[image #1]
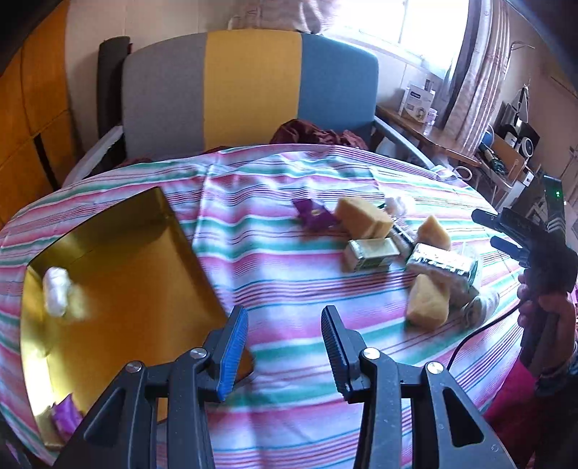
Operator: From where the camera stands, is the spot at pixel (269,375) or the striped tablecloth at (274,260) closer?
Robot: That would be the spot at pixel (269,375).
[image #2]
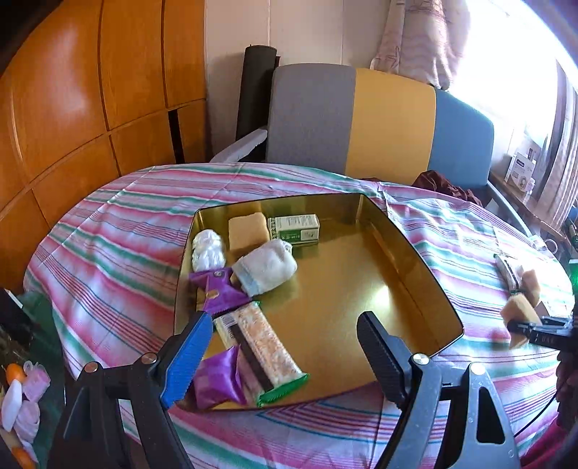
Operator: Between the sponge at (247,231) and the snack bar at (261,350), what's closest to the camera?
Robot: The snack bar, by the look of it.
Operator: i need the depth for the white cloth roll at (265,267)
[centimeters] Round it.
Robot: The camera is 25 centimetres from the white cloth roll at (265,267).
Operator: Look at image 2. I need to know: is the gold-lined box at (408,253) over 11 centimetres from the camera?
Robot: yes
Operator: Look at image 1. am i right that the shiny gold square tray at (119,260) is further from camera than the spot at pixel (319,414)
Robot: yes
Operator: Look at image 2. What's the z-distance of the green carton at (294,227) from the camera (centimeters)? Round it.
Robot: Roughly 31 centimetres.
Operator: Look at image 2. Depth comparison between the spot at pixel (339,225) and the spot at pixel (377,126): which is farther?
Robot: That would be the spot at pixel (377,126).
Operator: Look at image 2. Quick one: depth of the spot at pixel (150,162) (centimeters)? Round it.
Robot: 86 centimetres.
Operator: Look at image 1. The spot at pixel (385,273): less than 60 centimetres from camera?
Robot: yes
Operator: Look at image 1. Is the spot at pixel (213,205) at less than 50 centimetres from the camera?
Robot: yes
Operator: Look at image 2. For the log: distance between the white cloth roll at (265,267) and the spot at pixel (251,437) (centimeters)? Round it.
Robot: Close to 18 centimetres.
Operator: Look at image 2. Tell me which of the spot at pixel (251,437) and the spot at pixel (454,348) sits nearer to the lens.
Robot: Going with the spot at pixel (251,437).
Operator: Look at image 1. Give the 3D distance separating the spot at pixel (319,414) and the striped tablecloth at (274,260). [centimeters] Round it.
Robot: My estimate is 18 centimetres.
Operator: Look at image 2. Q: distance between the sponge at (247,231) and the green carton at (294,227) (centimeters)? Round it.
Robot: 7 centimetres
